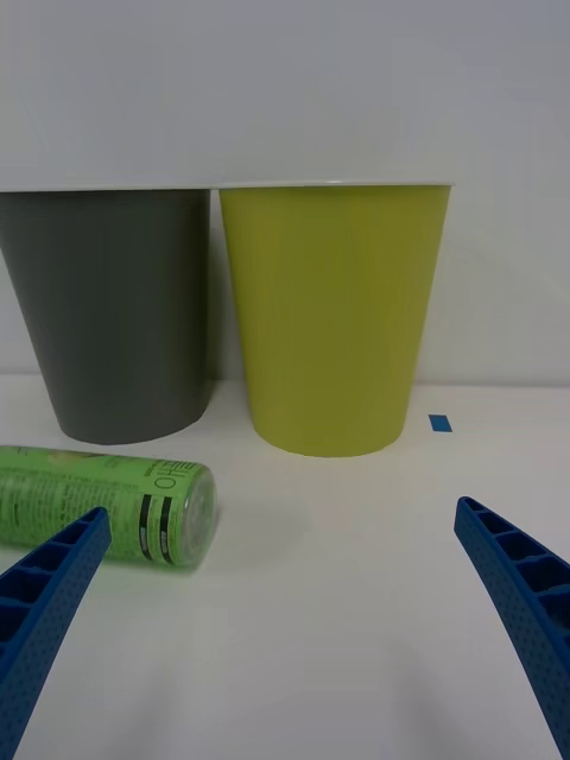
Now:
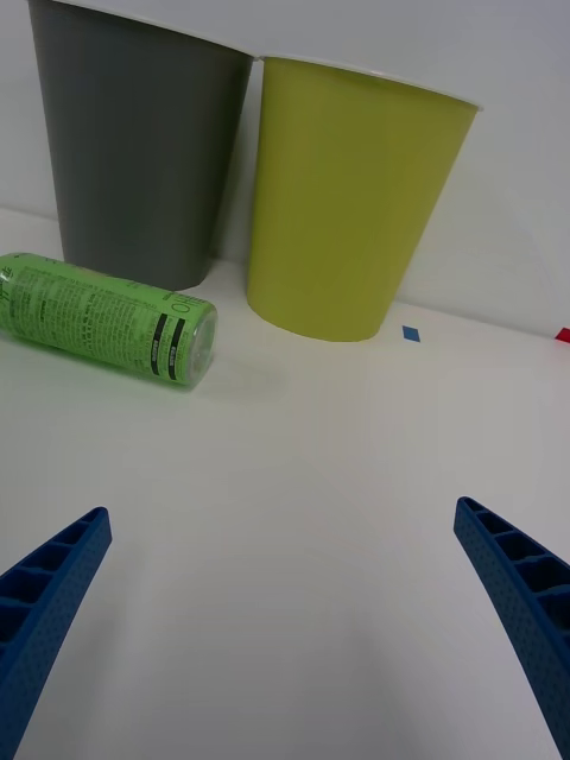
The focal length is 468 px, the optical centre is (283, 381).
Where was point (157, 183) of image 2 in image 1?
[133, 333]
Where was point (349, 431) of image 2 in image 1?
[391, 586]
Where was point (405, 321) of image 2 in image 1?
[431, 408]
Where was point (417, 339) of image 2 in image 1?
[447, 427]
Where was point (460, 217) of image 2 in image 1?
[462, 287]
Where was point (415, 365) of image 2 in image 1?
[452, 465]
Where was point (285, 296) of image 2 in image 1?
[290, 419]
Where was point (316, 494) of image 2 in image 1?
[363, 705]
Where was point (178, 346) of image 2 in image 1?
[168, 529]
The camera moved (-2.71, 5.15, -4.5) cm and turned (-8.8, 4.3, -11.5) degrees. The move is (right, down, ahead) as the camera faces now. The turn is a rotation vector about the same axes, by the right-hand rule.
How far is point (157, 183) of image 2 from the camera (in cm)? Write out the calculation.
Same point in image 1: (133, 333)
Lens distortion: small
With the camera's turn undone = (133, 333) rotated by (8.8, -4.3, 11.5) degrees = (109, 222)
Shift in x = 109 - 157 = -48 px
Pixels from centre = 109 - 283 = -174 px
Depth = (focal length * move right - pixels from centre * move ahead) / shift = (468 * (-2.71) - (-174) * (-4.5)) / (-48) = (-1268.28 - 783) / (-48) = -2051.28 / (-48) = 42.7 cm
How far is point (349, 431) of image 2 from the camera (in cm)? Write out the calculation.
Same point in image 1: (391, 586)
Lens distortion: small
With the camera's turn undone = (391, 586) rotated by (8.8, -4.3, 11.5) degrees = (317, 516)
Shift in y = 516 - 431 = 85 px
Pixels from centre = 516 - 381 = 135 px
Depth = (focal length * move down - pixels from centre * move ahead) / shift = (468 * 5.15 - 135 * (-4.5)) / 85 = (2410.2 - (-607.5)) / 85 = 3017.7 / 85 = 35.5 cm
